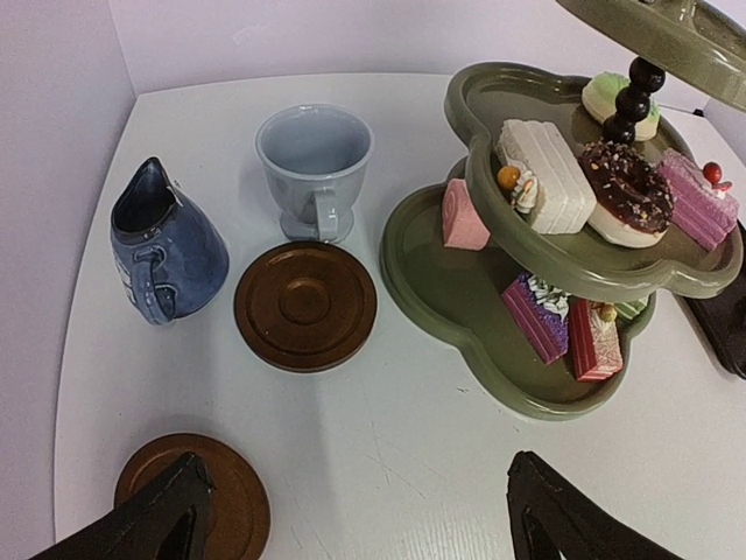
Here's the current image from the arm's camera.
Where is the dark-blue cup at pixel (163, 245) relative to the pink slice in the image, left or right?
left
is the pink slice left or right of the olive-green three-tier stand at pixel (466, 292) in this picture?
right
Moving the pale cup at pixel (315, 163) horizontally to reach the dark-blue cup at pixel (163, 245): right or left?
left
